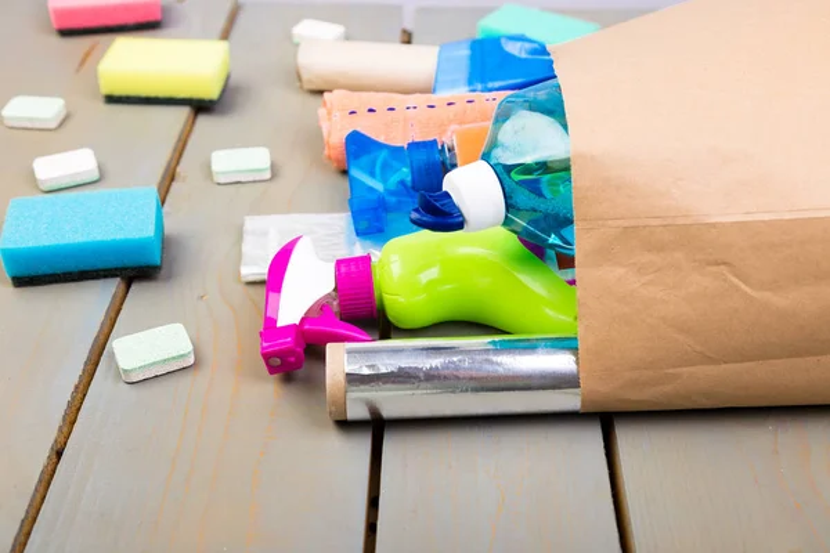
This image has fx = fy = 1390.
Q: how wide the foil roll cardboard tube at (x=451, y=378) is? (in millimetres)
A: The real-world width of the foil roll cardboard tube at (x=451, y=378) is close to 44 mm.
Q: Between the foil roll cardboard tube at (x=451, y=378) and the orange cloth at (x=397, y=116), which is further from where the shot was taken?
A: Of the orange cloth at (x=397, y=116) and the foil roll cardboard tube at (x=451, y=378), the more remote from the camera is the orange cloth.
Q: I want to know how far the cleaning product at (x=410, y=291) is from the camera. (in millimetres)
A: Looking through the camera, the cleaning product at (x=410, y=291) is about 837 mm away.
